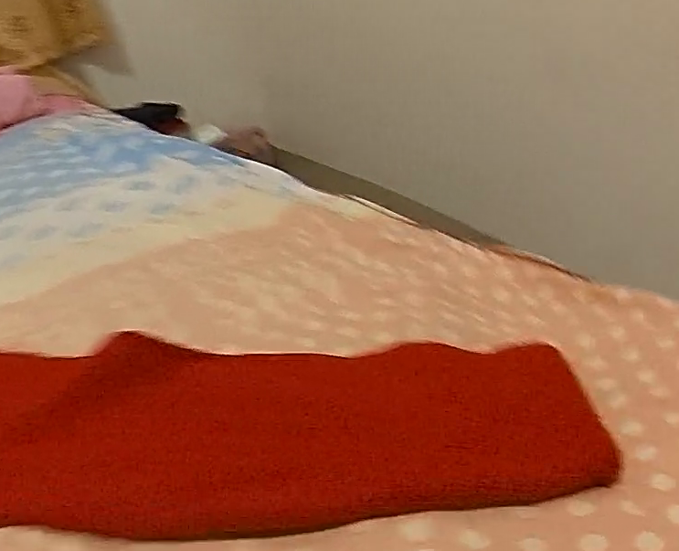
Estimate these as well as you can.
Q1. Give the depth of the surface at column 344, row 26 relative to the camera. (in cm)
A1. 147.5

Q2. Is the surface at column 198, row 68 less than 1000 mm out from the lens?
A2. nope

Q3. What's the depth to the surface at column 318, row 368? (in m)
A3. 0.263

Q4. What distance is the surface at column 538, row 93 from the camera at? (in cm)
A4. 106.8

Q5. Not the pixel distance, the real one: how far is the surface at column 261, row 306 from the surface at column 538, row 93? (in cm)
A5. 96.0

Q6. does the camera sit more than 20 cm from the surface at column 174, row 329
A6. yep

